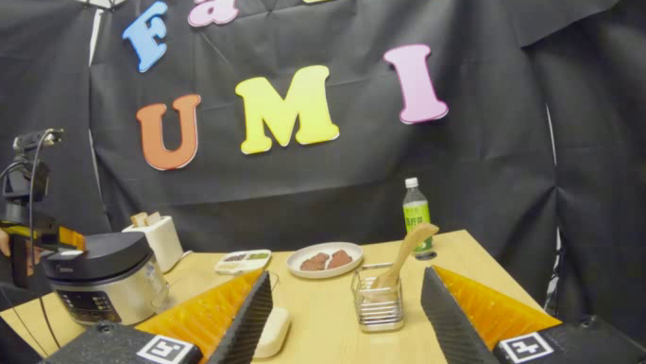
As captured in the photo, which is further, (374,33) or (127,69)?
(127,69)

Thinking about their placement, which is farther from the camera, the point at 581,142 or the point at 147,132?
the point at 147,132

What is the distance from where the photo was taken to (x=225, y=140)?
1047 millimetres

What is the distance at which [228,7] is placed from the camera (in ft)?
3.23

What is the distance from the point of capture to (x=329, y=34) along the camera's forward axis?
965mm

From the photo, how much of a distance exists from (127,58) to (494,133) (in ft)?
5.03

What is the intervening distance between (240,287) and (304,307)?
1.558ft

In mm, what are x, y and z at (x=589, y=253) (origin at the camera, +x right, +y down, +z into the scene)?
(872, 303, 688)

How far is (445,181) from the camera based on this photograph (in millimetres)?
940

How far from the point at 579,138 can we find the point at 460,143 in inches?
16.31

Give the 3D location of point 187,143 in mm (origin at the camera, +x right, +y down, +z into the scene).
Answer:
(-514, -156, 1060)

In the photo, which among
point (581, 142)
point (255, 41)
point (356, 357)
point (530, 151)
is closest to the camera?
point (356, 357)

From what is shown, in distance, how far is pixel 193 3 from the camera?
99.4 cm

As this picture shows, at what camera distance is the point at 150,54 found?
3.401 ft

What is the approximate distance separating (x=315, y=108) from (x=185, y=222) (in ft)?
2.27

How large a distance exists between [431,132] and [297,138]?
0.44 meters

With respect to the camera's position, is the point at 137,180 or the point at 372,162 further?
the point at 137,180

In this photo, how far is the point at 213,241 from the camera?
3.522 feet

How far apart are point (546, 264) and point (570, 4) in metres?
1.04

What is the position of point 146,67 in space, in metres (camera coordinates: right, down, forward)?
(-0.759, -0.525, 1.045)

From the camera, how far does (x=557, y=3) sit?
0.55 meters

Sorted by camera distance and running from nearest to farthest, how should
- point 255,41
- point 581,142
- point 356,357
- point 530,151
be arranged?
point 356,357, point 581,142, point 530,151, point 255,41

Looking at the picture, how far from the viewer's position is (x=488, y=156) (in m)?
0.90
